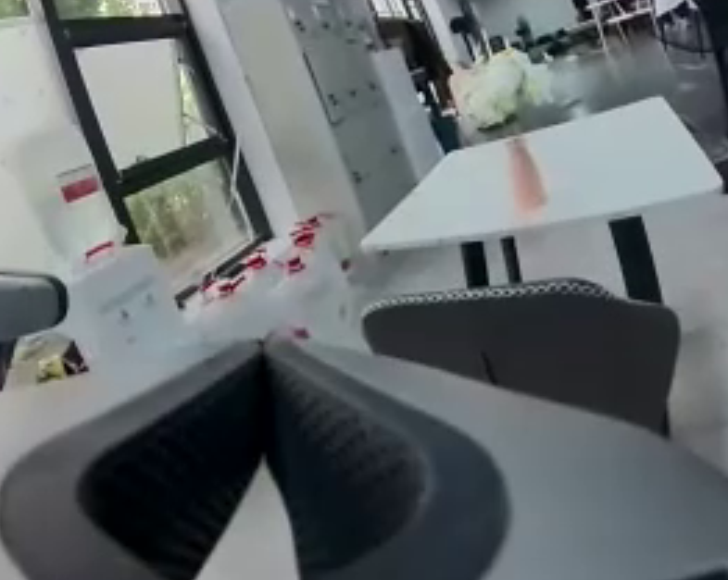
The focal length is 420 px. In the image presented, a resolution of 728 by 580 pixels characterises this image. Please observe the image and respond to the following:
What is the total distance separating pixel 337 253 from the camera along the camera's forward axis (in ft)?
7.361

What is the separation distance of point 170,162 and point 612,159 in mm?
2042

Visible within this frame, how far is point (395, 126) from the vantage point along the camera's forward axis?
2742mm

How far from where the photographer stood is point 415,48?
12.965 ft

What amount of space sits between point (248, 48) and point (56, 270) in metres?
1.582

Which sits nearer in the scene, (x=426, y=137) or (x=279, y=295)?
(x=279, y=295)

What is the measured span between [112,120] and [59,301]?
213.9 cm

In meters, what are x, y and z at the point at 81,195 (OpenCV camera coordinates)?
(-0.889, -0.248, 1.121)

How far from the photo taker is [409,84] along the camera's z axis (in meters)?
2.971

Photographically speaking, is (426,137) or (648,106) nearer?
(648,106)

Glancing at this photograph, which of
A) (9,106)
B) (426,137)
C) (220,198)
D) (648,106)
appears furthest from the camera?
(426,137)

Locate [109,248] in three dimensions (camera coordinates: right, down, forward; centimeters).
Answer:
(-82.5, -9.1, 123.1)

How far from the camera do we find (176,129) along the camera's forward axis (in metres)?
2.150

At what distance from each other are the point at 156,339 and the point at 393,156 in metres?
1.893

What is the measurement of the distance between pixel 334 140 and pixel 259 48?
67.5cm

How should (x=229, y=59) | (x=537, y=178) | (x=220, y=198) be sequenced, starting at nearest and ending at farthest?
(x=537, y=178) < (x=229, y=59) < (x=220, y=198)

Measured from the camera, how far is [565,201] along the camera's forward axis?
2.555 ft

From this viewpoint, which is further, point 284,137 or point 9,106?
point 284,137

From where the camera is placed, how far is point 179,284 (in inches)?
85.94

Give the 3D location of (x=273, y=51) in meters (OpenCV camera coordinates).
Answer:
(-0.449, -1.251, 1.934)

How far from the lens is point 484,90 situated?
616mm

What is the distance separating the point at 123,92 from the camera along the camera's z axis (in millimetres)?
1798

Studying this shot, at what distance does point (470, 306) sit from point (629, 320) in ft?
0.582
